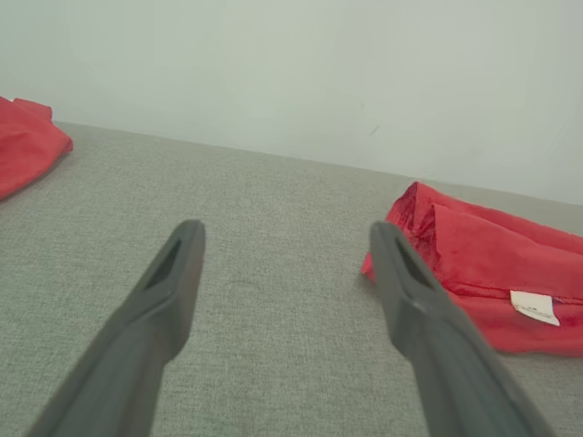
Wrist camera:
distance from camera to the point at (56, 167)?
A: 1232 mm B: 344 mm C: 527 mm D: 805 mm
Answer: B
Distance of the point at (366, 405) relative to the point at (508, 119)?
A: 302 mm B: 616 mm C: 1255 mm D: 2556 mm
Answer: B
What's farther from the viewpoint: the point at (508, 119) or the point at (253, 222)?
A: the point at (508, 119) B: the point at (253, 222)
Answer: A
What is the depth value of the point at (77, 292)?
A: 401 mm B: 235 mm C: 683 mm D: 1163 mm
Answer: B
Find the depth of the point at (366, 405).
A: 404 mm B: 67 mm C: 222 mm D: 122 mm
Answer: C
From the camera, how far is the point at (472, 254)?
A: 299 mm B: 551 mm
Answer: A
Could you check if the point at (46, 314) is closer to the camera than 400 mm?
A: Yes B: No
Answer: A
